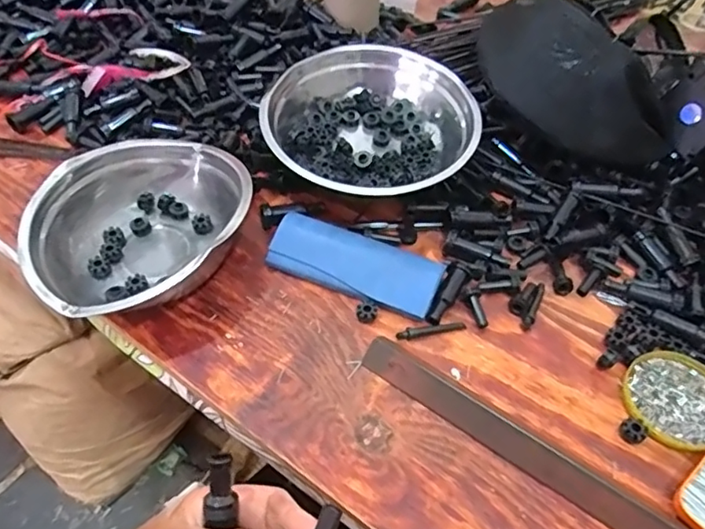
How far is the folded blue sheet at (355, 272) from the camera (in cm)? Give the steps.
Edge pixels: (272, 235), (436, 293)
Physical span ≈ 16.2 cm
Span in pixels = sqrt((436 - 272)^2 + (293 - 235)^2) = 174 px
Focal length ≈ 570 px
Depth = focal length * physical span / span in pixels = 570 * 16.2 / 174 = 53.1 cm
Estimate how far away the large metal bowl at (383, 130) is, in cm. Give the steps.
Edge pixels: (259, 121), (482, 121)
Physical span ≈ 24.0 cm
Span in pixels = 482 - 259 = 223 px
Depth = focal length * physical span / span in pixels = 570 * 24.0 / 223 = 61.3 cm
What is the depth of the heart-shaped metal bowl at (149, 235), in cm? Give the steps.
Edge pixels: (19, 223), (242, 222)
Physical span ≈ 20.7 cm
Span in pixels = sqrt((242 - 19)^2 + (223 - 222)^2) = 223 px
Depth = focal length * physical span / span in pixels = 570 * 20.7 / 223 = 52.9 cm
